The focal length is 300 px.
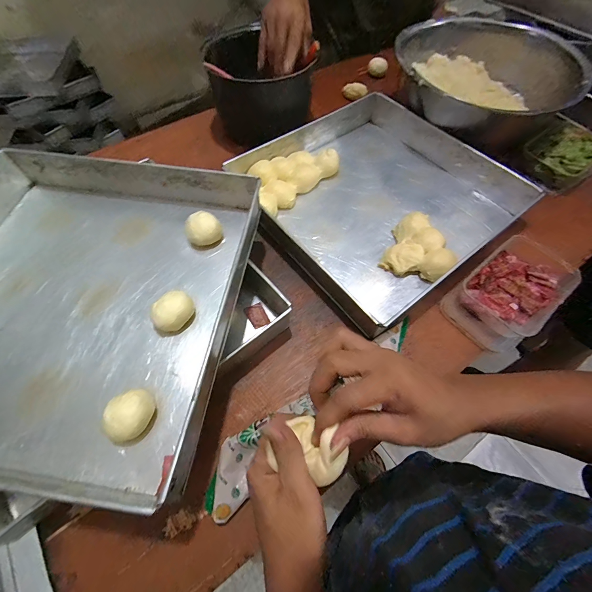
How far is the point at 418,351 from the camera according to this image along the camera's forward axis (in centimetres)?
45.0

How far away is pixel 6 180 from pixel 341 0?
0.939 m

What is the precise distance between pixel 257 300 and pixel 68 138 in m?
1.882

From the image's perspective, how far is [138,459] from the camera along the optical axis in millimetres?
318

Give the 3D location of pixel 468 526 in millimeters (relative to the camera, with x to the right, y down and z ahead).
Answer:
(145, 193, 253)

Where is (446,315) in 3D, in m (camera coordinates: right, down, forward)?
(0.239, 0.030, 0.478)

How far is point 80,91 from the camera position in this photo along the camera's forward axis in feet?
5.235

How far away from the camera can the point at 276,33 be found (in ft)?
1.873

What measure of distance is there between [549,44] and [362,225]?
618mm

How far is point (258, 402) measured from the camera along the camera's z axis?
42.1 cm

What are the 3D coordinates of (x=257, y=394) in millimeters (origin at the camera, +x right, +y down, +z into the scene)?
(-55, 139, 425)

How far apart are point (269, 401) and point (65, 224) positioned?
0.424m

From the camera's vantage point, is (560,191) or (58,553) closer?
(58,553)

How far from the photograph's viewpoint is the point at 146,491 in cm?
30.2

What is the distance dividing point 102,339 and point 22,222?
272 millimetres

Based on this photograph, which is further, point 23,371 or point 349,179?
point 349,179

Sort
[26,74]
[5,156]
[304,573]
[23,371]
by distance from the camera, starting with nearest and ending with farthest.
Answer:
[304,573] → [23,371] → [5,156] → [26,74]

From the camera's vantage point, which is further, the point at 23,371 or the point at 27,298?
the point at 27,298

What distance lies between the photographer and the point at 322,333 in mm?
462

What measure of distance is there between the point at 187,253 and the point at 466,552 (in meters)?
0.450

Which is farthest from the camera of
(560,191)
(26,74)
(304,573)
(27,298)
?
(26,74)

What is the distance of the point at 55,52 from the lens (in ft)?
5.801

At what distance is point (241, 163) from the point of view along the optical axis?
0.590 meters
